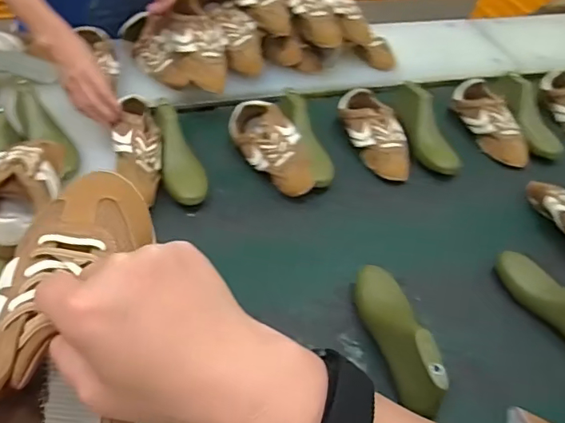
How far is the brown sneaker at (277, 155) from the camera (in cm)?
100.7
